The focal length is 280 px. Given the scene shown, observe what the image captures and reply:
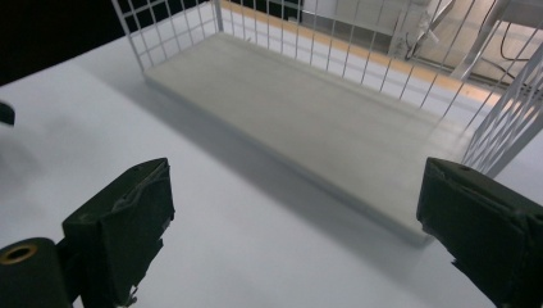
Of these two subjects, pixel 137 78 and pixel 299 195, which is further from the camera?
pixel 137 78

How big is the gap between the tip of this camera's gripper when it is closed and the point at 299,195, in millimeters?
158

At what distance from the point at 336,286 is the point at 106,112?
1.093 ft

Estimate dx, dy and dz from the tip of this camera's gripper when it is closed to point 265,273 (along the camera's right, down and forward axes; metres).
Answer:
(-0.013, 0.089, 0.108)

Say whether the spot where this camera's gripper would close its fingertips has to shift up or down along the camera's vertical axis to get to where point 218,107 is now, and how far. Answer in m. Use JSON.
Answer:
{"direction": "up", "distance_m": 0.061}

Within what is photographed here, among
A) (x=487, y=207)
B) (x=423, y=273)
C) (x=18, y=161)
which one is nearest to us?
(x=487, y=207)

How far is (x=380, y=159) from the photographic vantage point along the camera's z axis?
10.63 inches

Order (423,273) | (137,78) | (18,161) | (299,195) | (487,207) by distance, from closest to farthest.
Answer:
(487,207) < (423,273) < (299,195) < (18,161) < (137,78)

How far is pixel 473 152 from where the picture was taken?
0.836 ft

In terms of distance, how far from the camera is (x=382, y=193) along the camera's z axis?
0.246 metres

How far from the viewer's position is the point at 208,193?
0.887 feet

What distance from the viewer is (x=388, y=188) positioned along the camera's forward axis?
24.9 cm

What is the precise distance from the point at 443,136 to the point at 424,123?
2.3 centimetres

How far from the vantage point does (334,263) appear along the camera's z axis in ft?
0.733

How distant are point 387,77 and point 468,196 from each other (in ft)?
1.112

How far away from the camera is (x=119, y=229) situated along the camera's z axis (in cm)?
6.3

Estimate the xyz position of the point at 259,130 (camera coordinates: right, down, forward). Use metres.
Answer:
(-0.013, -0.025, 0.301)

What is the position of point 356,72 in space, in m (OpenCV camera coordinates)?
(0.119, -0.112, 0.386)

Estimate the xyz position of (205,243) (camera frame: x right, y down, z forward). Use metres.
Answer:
(-0.056, 0.077, 0.238)

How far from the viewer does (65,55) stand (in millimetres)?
1049

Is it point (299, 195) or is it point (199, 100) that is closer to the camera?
point (299, 195)

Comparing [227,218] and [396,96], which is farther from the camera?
[396,96]

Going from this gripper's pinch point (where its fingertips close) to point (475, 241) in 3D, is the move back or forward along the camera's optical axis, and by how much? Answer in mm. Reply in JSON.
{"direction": "back", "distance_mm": 41}

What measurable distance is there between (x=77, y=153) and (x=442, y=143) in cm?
39.3

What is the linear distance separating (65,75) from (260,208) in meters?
0.372

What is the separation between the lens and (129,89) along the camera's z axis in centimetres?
38.4

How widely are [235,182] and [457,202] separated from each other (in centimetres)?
22.0
